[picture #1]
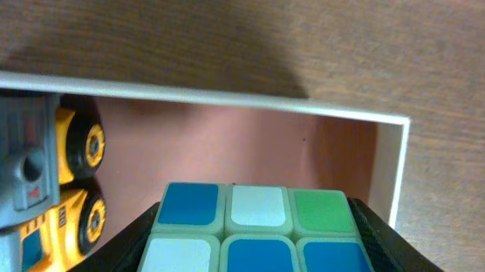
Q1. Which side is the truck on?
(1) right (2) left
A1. (2)

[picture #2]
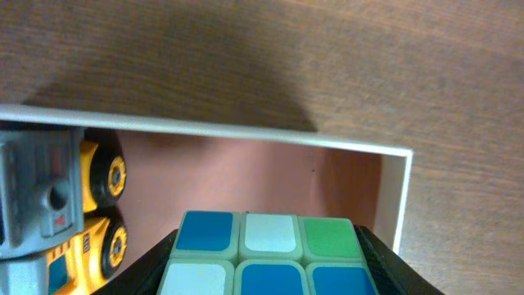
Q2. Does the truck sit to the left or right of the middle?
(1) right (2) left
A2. (2)

